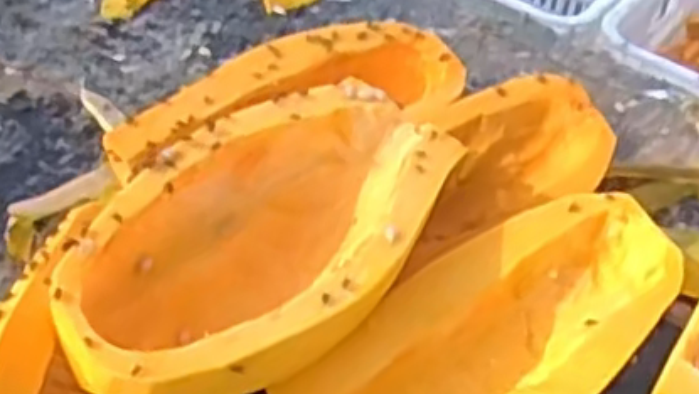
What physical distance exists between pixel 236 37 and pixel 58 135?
0.589 feet

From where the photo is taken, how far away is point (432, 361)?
592 millimetres

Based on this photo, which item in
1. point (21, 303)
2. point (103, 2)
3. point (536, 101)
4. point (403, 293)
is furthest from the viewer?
point (103, 2)

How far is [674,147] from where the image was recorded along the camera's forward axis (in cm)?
79.0

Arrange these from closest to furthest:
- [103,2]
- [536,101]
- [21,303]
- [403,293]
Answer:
[21,303] → [403,293] → [536,101] → [103,2]

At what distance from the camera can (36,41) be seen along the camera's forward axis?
0.86 meters

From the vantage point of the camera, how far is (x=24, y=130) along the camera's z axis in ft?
2.55

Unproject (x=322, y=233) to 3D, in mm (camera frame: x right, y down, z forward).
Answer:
(-17, 23, 626)

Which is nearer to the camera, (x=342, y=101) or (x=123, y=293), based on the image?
(x=123, y=293)

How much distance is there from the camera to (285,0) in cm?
90.4

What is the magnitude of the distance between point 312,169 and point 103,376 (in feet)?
0.64

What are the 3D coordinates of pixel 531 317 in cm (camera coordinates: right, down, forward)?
(11.2, 7.4, 62.1)

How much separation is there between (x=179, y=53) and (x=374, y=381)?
384mm

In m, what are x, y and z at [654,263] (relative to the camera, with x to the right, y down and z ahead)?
(0.187, 0.041, 0.619)

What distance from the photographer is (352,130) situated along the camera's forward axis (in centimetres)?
63.5

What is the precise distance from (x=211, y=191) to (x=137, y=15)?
345 millimetres

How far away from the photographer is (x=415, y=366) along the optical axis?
23.19 inches

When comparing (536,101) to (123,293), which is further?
(536,101)

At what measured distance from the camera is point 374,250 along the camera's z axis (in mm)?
565

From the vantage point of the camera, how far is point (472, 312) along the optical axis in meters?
0.60

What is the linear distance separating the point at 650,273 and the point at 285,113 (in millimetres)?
242

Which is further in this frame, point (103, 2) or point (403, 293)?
point (103, 2)

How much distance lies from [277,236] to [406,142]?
10.1cm
